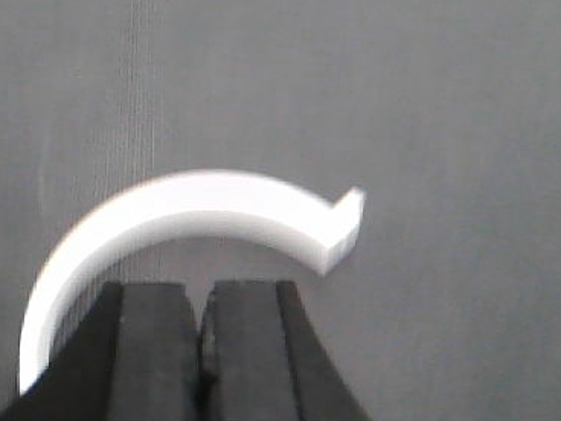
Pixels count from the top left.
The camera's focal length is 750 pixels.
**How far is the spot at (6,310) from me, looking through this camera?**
It's 13.4 in away.

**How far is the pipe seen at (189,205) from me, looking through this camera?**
It's 14.3 in away.

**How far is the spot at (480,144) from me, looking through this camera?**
It's 16.8 in away.

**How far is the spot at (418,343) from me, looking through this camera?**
It's 14.1 in away.

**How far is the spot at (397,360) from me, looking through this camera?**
It's 13.9 in away.

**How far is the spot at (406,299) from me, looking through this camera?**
It's 14.5 in away.

